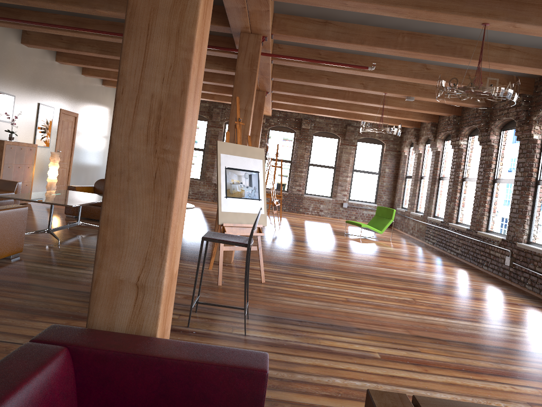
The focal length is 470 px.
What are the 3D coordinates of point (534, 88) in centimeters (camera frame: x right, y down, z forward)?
(432, -152, 769)

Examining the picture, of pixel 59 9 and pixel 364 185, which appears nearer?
pixel 59 9

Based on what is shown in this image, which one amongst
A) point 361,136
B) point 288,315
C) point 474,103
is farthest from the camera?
point 361,136

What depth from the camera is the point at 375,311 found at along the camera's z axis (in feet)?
16.1

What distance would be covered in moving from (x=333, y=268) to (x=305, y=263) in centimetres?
44

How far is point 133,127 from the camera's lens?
6.13 ft

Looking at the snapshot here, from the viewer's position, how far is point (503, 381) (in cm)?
343

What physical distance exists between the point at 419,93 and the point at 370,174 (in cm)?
668

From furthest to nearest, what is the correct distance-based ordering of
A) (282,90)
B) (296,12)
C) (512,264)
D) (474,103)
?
1. (282,90)
2. (512,264)
3. (296,12)
4. (474,103)

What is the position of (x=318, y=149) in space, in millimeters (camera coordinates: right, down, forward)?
(1602, -1089, 15678)

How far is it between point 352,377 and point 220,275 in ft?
7.36

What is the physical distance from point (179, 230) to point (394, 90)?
7.90 m

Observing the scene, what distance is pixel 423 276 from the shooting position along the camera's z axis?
7.25 meters

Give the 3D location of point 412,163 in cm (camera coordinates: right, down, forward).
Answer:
(442, -57, 1468)

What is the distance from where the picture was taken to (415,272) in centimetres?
753

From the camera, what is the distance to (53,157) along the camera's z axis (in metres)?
9.86

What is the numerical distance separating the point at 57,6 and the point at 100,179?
11.7 feet

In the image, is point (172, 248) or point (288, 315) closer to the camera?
point (172, 248)

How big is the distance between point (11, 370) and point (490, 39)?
253 inches

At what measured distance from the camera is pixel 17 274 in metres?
4.49

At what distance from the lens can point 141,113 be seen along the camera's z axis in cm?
187

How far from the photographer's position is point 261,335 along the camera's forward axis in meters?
3.73

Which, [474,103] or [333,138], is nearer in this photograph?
[474,103]
